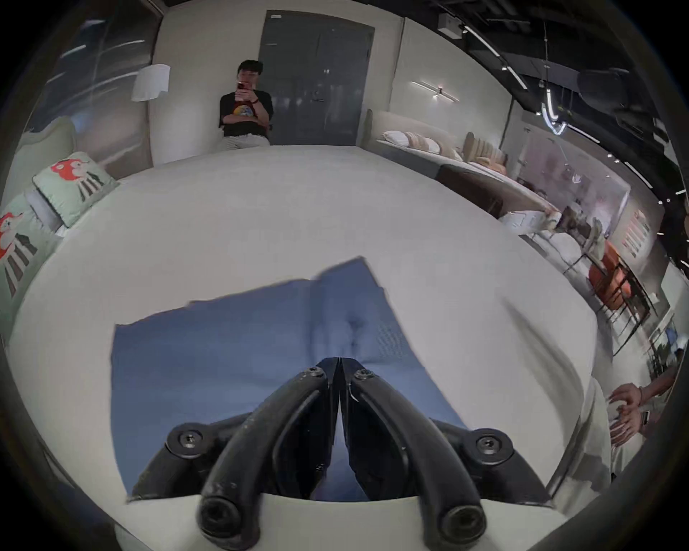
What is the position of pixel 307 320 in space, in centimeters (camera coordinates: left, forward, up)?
(3.2, 17.0, -3.9)

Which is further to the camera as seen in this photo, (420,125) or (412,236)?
(420,125)

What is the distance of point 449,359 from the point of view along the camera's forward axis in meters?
0.16

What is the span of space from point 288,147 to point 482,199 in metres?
1.36

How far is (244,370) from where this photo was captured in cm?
12.7

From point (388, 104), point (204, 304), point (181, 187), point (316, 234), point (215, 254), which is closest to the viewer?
point (204, 304)

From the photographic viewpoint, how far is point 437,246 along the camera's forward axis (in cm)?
30.3

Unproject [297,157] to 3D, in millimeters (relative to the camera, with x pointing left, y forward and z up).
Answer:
(185, 697, 459)

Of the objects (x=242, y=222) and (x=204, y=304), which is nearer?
(x=204, y=304)

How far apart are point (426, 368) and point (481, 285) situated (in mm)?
169

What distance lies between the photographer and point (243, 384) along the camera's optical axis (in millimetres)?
118

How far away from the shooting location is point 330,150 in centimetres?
90.2

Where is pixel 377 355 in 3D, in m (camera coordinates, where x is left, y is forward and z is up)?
(-0.026, 0.154, -0.065)

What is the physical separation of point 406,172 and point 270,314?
2.603ft

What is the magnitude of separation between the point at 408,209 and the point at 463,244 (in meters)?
0.14

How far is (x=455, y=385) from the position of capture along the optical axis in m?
0.14

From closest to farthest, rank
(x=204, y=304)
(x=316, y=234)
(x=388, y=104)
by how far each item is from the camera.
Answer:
(x=204, y=304) < (x=316, y=234) < (x=388, y=104)

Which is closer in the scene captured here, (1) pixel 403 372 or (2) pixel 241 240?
(1) pixel 403 372

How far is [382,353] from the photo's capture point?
155 mm

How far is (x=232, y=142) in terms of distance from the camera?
107.1cm

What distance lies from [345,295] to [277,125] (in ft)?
8.99

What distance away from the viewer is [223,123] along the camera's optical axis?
1068mm

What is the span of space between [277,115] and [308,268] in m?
2.70
